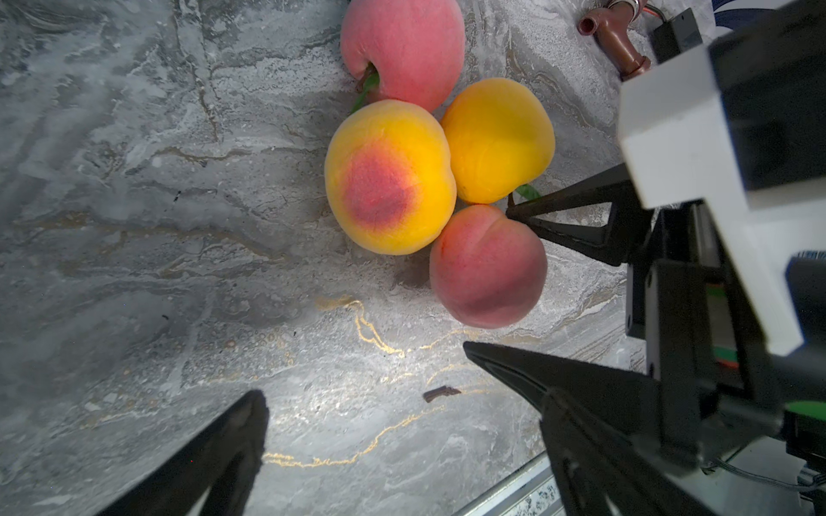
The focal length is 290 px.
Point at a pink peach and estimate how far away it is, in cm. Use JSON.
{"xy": [405, 36], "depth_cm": 15.5}
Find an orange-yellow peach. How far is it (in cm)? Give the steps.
Position in the image: (388, 178)
Endpoints: (326, 189), (449, 167)
Apparent size = sqrt((449 - 326)^2 + (189 - 167)^2) = 125 px
Physical size: about 6.6 cm
Distance from the camera = focal length * physical size / apparent size = 290 * 6.6 / 125 = 15.3 cm
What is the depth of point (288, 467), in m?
0.174
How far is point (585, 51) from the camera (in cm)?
32.1
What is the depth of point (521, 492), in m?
0.243
